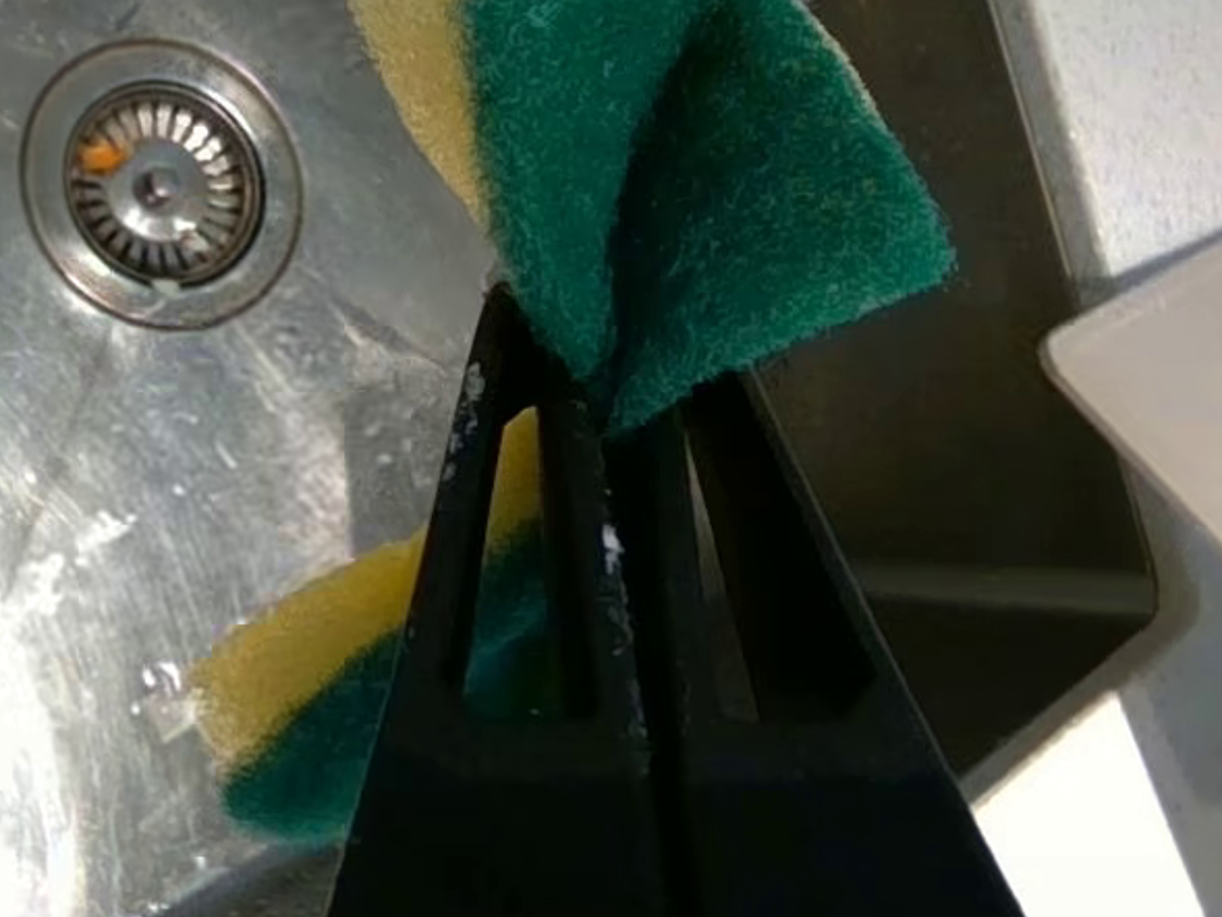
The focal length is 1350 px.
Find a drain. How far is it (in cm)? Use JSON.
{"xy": [158, 173], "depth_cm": 54.8}
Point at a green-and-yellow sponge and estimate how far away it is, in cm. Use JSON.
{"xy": [629, 96], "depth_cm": 11.4}
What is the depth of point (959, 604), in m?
0.591
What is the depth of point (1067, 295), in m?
0.502
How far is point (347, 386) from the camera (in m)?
0.583
